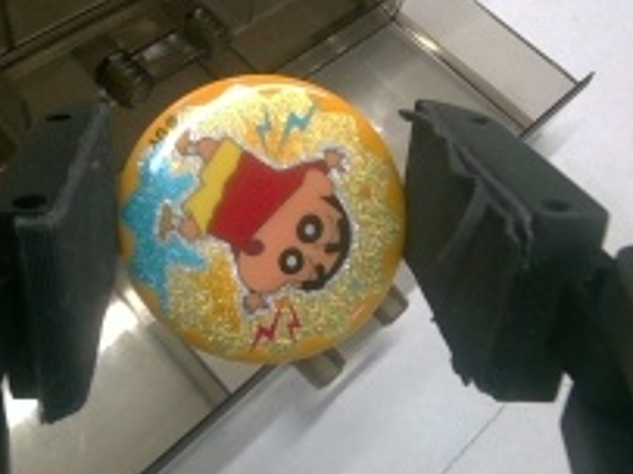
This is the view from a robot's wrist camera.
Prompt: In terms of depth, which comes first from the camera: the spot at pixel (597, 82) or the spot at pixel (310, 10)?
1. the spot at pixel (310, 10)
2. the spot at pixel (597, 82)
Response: 1

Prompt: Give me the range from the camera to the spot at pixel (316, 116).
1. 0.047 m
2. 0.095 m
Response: 2

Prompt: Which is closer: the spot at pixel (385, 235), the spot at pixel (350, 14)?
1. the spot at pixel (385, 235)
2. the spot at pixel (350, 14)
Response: 1

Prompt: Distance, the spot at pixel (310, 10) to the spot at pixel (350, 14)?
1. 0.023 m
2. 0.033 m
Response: 1

